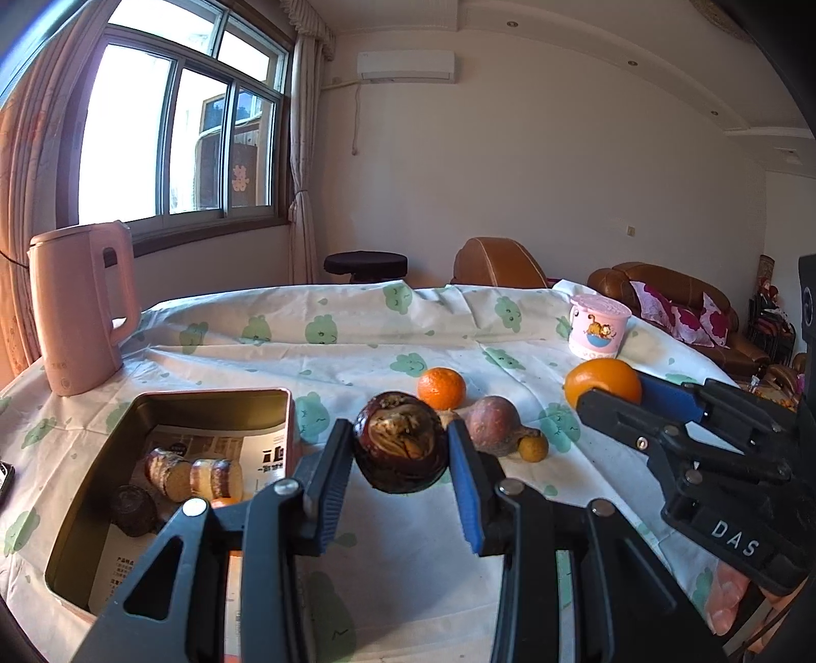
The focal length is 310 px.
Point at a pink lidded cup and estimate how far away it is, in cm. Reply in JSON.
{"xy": [597, 327], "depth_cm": 38.1}
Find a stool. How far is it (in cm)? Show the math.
Pixel: (365, 264)
Endpoints: (323, 267), (407, 267)
Size in pixels = 407 − 323 = 84 px
Physical size ≈ 58.1 cm
Depth = focal length × physical size / size in pixels = 310 × 58.1 / 84 = 214.4 cm
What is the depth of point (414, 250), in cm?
245.8
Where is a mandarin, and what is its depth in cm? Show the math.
Pixel: (442, 388)
Endpoints: (416, 389), (466, 389)
Size in pixels = 466 − 416 = 50 px
Physical size ≈ 4.6 cm
Depth = focal length × physical size / size in pixels = 310 × 4.6 / 50 = 28.5 cm
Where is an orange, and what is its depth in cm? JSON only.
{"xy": [597, 376], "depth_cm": 12.1}
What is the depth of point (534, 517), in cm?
6.3
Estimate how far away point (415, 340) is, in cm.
42.9
